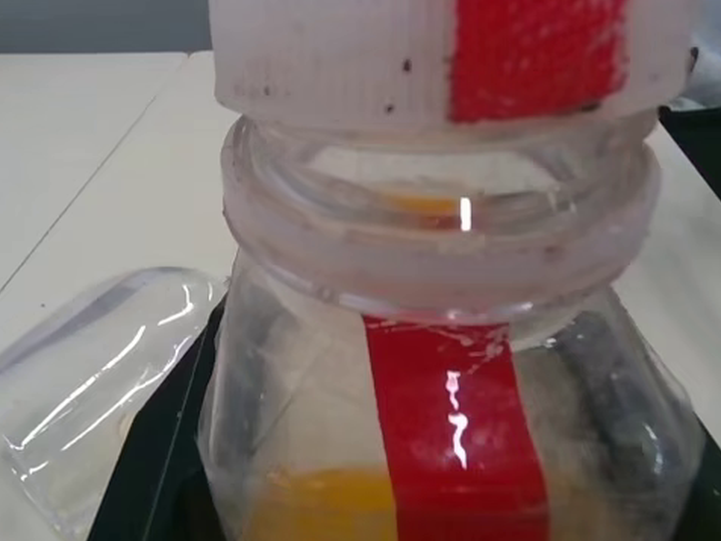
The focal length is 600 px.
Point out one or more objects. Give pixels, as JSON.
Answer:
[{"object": "wine glass", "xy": [84, 393]}, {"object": "label strip", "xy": [458, 469]}]

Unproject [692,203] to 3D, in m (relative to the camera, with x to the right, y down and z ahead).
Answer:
(0.209, -0.042, 0.379)

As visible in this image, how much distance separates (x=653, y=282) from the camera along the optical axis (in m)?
0.306

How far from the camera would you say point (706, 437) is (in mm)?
72

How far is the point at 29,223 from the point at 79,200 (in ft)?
0.108

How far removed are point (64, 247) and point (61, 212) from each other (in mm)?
40

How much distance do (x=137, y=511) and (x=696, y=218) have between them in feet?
1.226

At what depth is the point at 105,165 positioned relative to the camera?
40.4cm

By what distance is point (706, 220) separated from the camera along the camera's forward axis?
35.6 centimetres

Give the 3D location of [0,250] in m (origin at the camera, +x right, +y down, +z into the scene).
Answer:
(-0.203, -0.011, 0.328)

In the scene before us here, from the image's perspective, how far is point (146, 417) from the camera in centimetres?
6.8

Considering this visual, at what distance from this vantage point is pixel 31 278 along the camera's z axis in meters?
0.308

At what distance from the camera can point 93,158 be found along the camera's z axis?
412 millimetres

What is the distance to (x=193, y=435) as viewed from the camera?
6.6 cm
